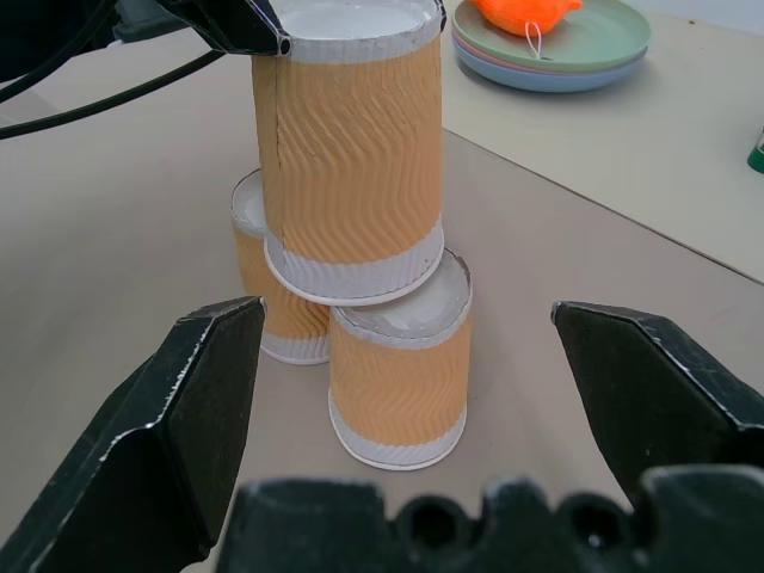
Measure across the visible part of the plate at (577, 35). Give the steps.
Physical size ≈ 18.3 cm
Edges: (461, 35), (651, 35)
Size in the image = 651 − 461 = 190 px
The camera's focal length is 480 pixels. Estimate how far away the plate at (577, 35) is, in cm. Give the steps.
Distance from the camera = focal length × physical size / size in the image = 480 × 18.3 / 190 = 46.2 cm
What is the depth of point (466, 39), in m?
0.441
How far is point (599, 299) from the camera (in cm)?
27.6
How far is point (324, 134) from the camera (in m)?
0.129
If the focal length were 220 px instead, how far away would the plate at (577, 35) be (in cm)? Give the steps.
Distance from the camera = focal length × physical size / size in the image = 220 × 18.3 / 190 = 21.2 cm
